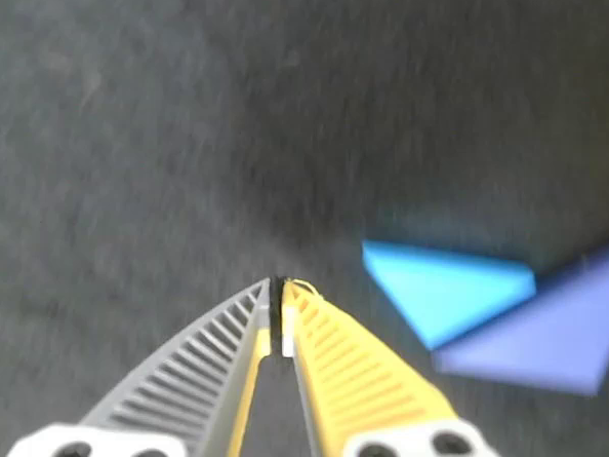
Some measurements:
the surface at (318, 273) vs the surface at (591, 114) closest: the surface at (591, 114)
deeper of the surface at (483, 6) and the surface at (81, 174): the surface at (81, 174)
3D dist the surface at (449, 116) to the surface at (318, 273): 55 millimetres
